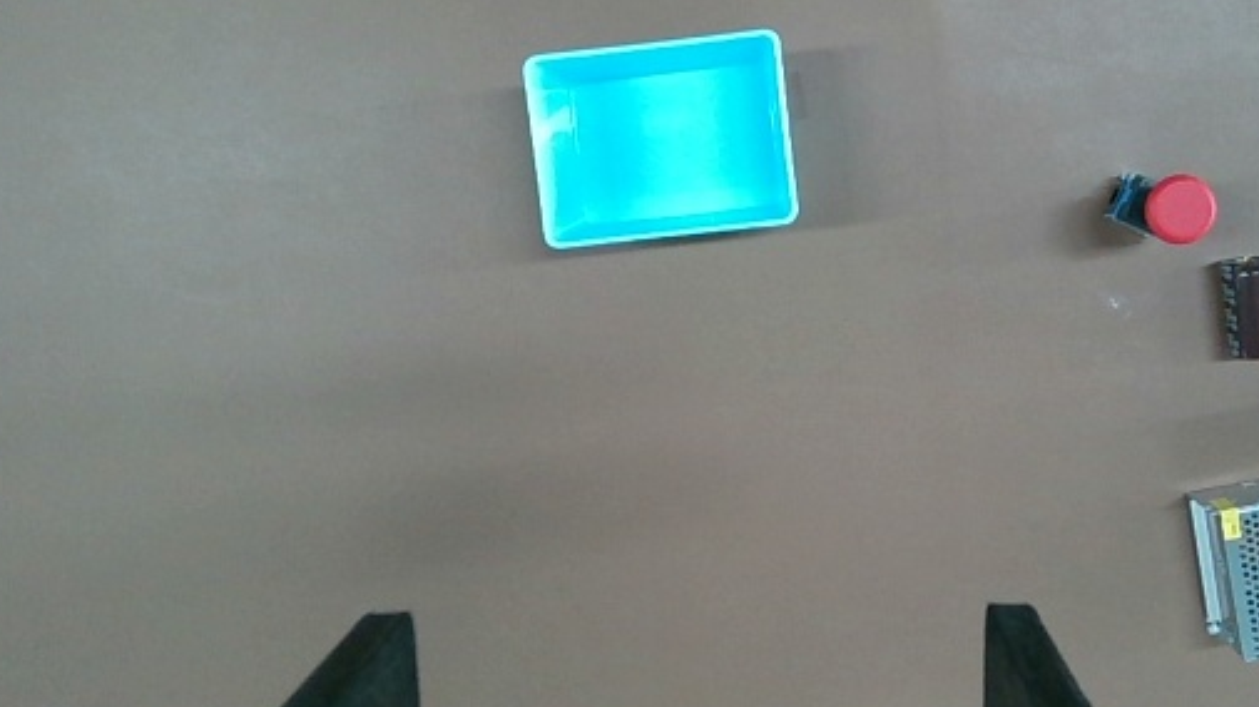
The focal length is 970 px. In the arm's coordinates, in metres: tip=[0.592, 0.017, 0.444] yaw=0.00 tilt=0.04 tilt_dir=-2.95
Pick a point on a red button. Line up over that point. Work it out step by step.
Red button: pixel (1183, 205)
Where the gripper would land: (776, 298)
Gap right in the image ≈ 0.224 m
Gap up in the image ≈ 0.058 m
Image right, in the arm's axes = (cos(yaw), sin(yaw)) = (cos(0.00), sin(0.00)) = (1.000, 0.000)
Image up, in the arm's axes = (-sin(yaw), cos(yaw)) = (0.000, 1.000)
Move = gap right × image right + gap up × image up = 0.224 × (1.000, 0.000) + 0.058 × (0.000, 1.000) = (0.224, 0.058) m
Goal = tip + move = (0.592, 0.017) + (0.224, 0.058) = (0.816, 0.075) m
Distance to move = √(0.224² + 0.058²) = 0.231 m
Lined up already (within 0.02 m)? 0.231 ≥ 0.02, so no
